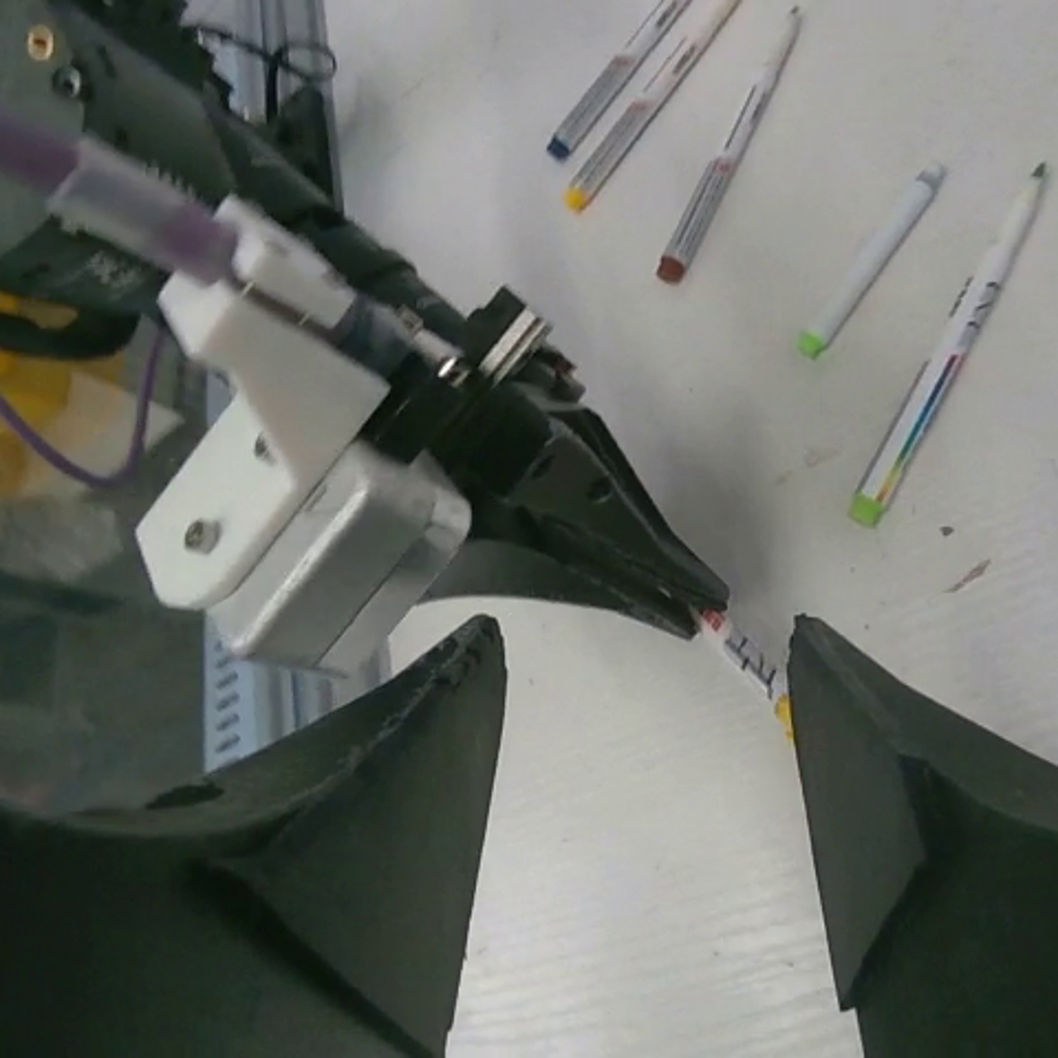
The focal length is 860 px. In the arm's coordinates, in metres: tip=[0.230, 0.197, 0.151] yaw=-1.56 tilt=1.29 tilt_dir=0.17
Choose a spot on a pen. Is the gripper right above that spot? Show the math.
Pen: pixel (977, 298)
Going straight down, the gripper lands at: (870, 733)
Error right in the picture ≈ 0.050 m
Error up in the picture ≈ 0.134 m
Picture right, in the arm's axes = (cos(yaw), sin(yaw)) = (cos(-1.56), sin(-1.56)) = (0.011, -1.000)
Picture up, in the arm's axes = (-sin(yaw), cos(yaw)) = (1.000, 0.011)
Move = error right · picture right + error up · picture up = 0.050 · (0.011, -1.000) + 0.134 · (1.000, 0.011) = (0.135, -0.049) m
Goal = tip + move = (0.230, 0.197) + (0.135, -0.049) = (0.365, 0.148) m
Length of the move = √(0.135² + (-0.049)²) = 0.144 m
Lined up (within 0.02 m)? 0.144 ≥ 0.02, so no
